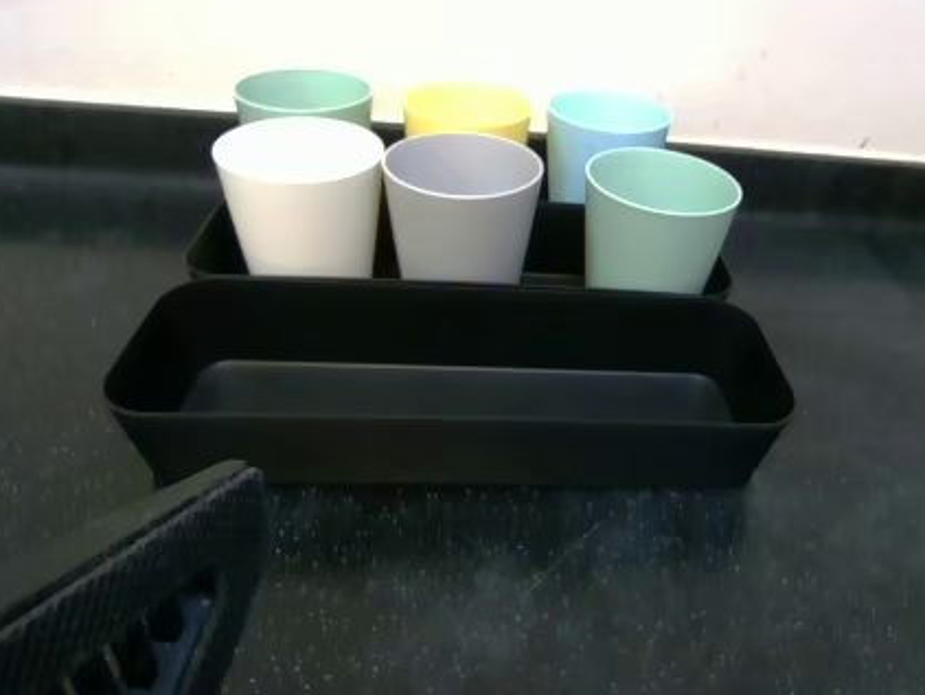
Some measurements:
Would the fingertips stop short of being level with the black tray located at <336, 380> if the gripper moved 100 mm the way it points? Yes.
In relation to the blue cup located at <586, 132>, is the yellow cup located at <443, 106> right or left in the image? left
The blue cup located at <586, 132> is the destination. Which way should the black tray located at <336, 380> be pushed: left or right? right
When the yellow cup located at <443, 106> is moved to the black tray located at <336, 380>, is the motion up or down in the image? down
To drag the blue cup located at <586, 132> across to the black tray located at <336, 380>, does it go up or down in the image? down
